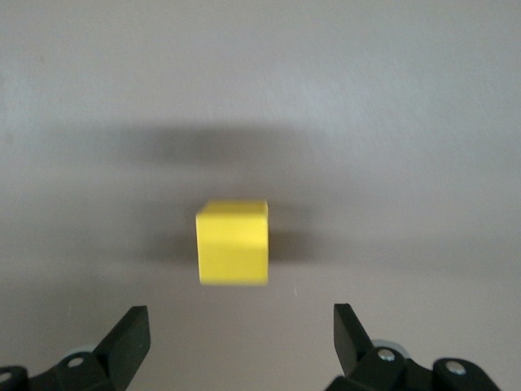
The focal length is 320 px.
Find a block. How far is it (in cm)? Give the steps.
Pixel: (232, 227)
Edges: (197, 242), (267, 242)
Size in the image = 267 - 197 = 70 px
True size: about 4.9 cm
Distance = focal length * true size / size in the image = 320 * 4.9 / 70 = 22.4 cm
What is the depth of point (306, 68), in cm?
24.7
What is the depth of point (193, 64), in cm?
24.9
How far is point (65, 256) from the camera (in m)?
0.28
